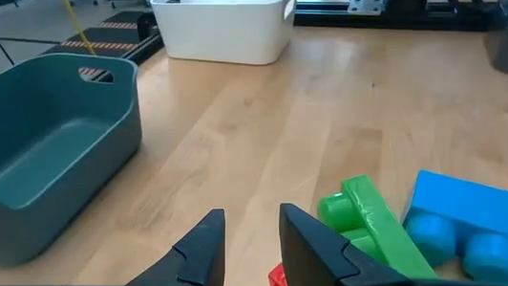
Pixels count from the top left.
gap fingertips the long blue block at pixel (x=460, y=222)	154 mm
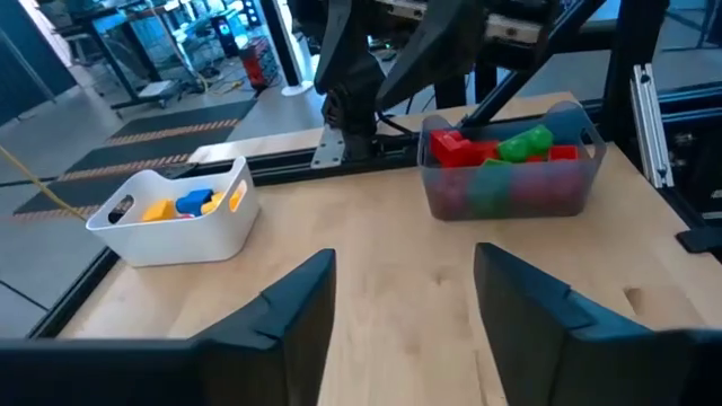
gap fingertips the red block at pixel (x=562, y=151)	412 mm
